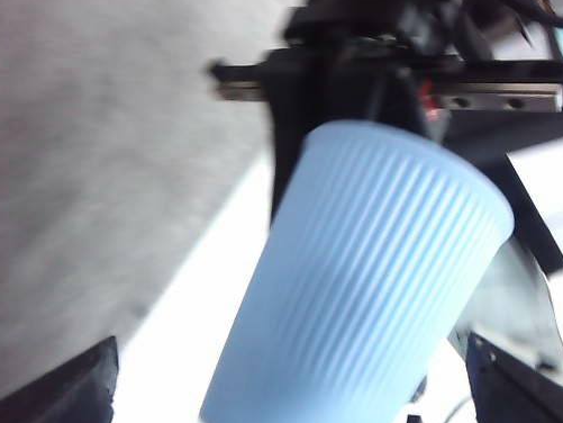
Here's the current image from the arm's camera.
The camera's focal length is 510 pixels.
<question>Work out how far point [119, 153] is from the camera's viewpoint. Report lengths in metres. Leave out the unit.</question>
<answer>0.350</answer>
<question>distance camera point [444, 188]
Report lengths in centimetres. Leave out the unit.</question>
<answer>13.0</answer>
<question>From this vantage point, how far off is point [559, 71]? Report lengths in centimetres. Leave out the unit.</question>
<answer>17.6</answer>
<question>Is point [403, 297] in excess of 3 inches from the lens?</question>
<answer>Yes</answer>
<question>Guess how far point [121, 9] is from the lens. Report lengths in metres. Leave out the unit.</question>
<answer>0.407</answer>
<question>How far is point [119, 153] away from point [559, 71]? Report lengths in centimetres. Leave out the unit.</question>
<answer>26.9</answer>
